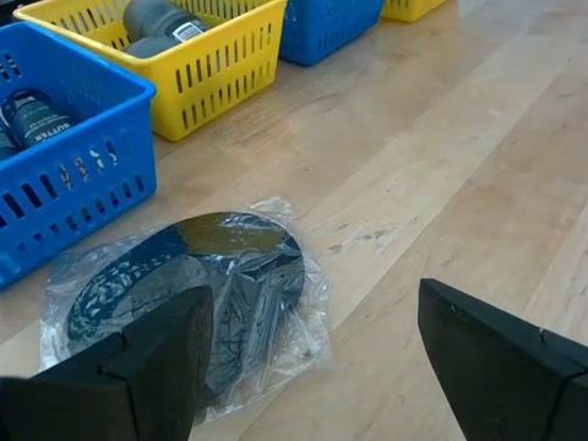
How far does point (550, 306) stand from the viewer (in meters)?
0.144

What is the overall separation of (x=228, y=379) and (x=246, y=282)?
0.035 m

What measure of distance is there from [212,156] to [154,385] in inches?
6.60

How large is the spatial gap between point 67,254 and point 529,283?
0.631 feet

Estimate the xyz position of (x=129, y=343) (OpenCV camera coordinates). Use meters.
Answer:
(-0.029, 0.022, 0.068)

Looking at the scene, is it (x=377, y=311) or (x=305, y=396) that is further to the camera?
(x=377, y=311)

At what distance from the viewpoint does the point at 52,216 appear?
6.37 inches

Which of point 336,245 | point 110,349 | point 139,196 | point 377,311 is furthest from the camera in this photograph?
point 139,196

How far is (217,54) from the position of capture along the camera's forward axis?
8.42 inches

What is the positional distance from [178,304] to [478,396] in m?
0.066

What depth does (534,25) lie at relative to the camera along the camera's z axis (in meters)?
0.312

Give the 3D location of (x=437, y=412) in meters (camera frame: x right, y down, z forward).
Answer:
(0.043, 0.058, 0.121)

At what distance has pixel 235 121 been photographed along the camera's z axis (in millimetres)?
243

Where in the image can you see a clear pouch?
(245, 283)

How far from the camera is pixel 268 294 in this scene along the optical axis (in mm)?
144

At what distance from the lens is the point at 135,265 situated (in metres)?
0.154

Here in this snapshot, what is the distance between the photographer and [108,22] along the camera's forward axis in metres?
0.293

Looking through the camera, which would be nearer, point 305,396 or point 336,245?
point 305,396
